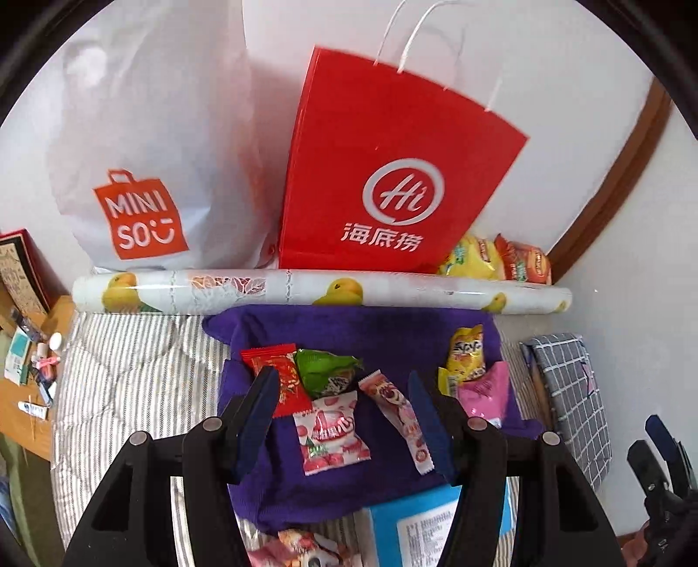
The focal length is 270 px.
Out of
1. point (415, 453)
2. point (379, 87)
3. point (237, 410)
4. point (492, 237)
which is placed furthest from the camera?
point (492, 237)

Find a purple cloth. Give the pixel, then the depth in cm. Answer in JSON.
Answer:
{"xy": [384, 336], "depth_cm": 32.6}

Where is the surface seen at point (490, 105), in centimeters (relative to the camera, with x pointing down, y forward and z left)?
(-28.4, 26.4, -21.1)

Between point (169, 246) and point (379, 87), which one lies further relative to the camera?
point (169, 246)

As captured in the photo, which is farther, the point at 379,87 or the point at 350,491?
the point at 350,491

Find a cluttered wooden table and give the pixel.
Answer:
[26,375]

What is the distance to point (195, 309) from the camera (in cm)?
25.4

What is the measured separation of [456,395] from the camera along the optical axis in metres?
0.264

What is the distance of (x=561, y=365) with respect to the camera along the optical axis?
35.6cm

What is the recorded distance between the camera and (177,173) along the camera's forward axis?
0.524 ft

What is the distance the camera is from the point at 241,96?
0.163m

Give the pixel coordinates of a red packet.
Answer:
(284, 371)

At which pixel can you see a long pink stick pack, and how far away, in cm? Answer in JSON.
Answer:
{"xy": [399, 419], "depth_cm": 25.7}

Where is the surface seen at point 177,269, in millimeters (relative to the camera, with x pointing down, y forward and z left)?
(-34, 239, 173)

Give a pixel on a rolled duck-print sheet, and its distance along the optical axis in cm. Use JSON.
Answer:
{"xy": [306, 292], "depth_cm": 27.5}

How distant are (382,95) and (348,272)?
185 millimetres

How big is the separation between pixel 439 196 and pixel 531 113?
0.900 ft

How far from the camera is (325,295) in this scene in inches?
11.05

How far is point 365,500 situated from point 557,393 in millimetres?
343

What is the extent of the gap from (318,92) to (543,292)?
0.497 m

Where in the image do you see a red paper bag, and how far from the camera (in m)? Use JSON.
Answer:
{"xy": [393, 175], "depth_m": 0.229}

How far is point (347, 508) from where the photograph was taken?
0.179m

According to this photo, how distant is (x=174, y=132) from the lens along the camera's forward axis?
0.131 metres
